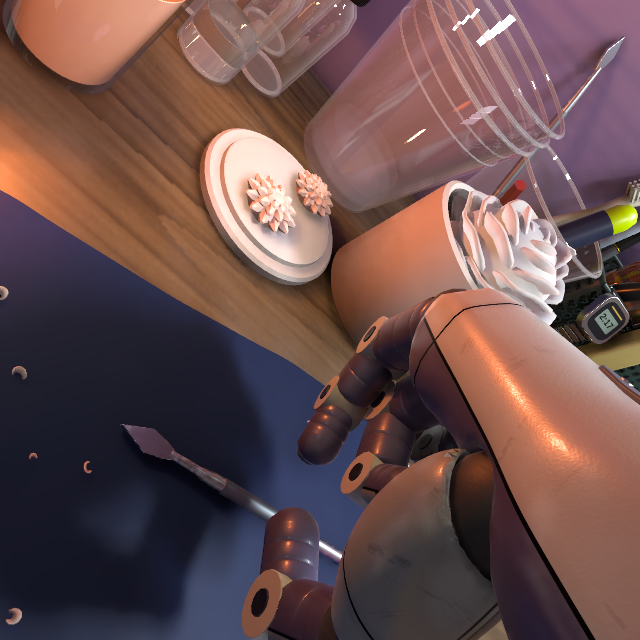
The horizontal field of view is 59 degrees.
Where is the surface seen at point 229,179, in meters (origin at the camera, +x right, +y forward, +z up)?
(-0.038, 0.234, 0.059)

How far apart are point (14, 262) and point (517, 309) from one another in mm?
140

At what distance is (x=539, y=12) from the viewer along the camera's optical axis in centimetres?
29.8

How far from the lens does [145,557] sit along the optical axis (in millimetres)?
161

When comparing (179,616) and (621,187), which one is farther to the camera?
(621,187)

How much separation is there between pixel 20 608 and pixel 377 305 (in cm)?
17.2

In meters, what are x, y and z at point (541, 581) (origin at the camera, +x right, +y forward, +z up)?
(0.029, 0.073, -0.034)

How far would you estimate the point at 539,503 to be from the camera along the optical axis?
79 mm

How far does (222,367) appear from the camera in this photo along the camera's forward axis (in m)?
0.21

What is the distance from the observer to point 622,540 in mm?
69

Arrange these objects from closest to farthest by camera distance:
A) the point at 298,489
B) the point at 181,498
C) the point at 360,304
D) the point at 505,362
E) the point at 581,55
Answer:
the point at 505,362 < the point at 181,498 < the point at 298,489 < the point at 360,304 < the point at 581,55

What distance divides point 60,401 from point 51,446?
1.3cm

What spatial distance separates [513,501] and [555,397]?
0.02 m

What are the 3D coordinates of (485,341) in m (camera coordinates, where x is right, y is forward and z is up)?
(0.033, 0.113, -0.004)

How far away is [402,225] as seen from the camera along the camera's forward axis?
0.25 m

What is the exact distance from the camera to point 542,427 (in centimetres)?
8.8

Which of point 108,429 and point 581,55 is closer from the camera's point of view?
point 108,429

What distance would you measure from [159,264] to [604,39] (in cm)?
26.5

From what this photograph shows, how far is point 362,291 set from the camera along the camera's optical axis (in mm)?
257

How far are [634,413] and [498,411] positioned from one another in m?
0.02

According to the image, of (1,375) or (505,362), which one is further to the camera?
(1,375)

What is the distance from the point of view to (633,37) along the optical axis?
29.5cm

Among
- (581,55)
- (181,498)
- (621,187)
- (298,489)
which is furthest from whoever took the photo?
(621,187)
